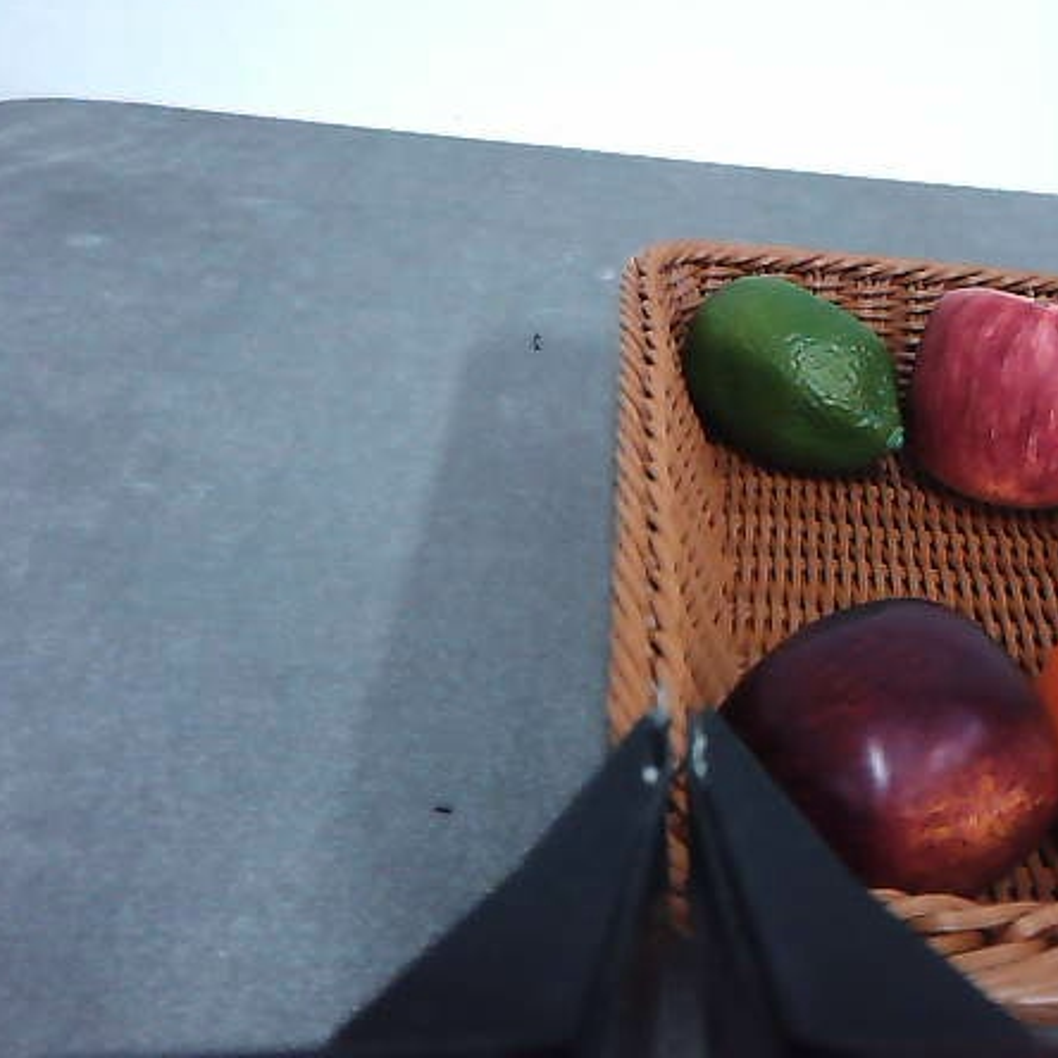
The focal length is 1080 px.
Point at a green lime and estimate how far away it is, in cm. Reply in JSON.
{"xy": [794, 375], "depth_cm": 34.8}
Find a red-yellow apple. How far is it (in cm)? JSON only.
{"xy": [1021, 391], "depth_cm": 33.2}
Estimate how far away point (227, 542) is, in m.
0.330
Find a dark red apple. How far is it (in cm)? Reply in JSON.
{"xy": [901, 739], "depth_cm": 19.9}
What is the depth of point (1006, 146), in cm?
70.7
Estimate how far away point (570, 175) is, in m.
0.665
